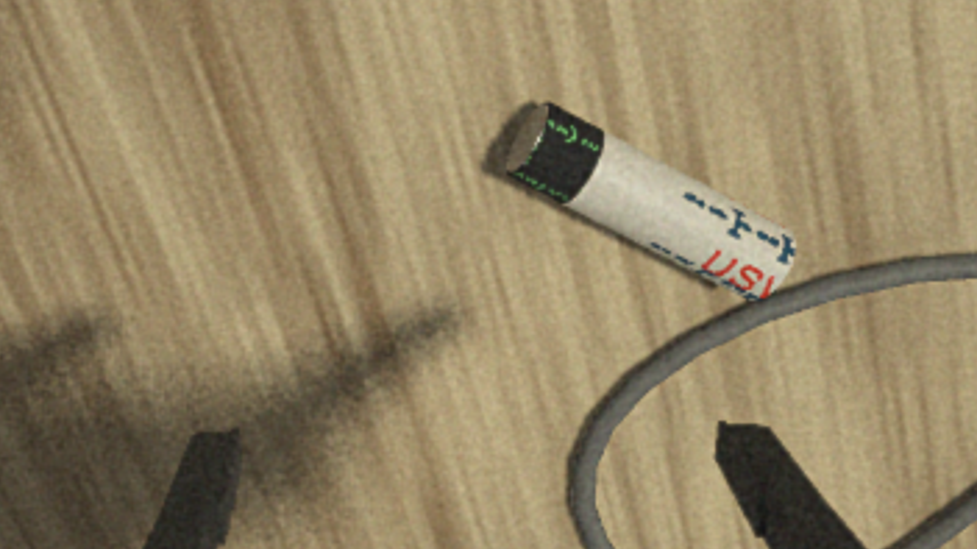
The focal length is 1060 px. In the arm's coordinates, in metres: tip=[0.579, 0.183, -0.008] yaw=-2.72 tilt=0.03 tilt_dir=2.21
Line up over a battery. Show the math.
Battery: pixel (649, 202)
Spot straight below the gripper: (441, 216)
Gap right in the picture ≈ 0.034 m
Gap up in the picture ≈ 0.008 m
Picture right, in the arm's axes = (cos(yaw), sin(yaw)) = (cos(-2.72), sin(-2.72)) = (-0.912, -0.409)
Picture up, in the arm's axes = (-sin(yaw), cos(yaw)) = (0.409, -0.912)
Move = gap right × picture right + gap up × picture up = 0.034 × (-0.912, -0.409) + 0.008 × (0.409, -0.912) = (-0.028, -0.021) m
Goal = tip + move = (0.579, 0.183) + (-0.028, -0.021) = (0.551, 0.162) m
Length of the move = √((-0.028)² + (-0.021)²) = 0.035 m
Lined up before moving (within 0.02 m)? 0.035 ≥ 0.02, so no
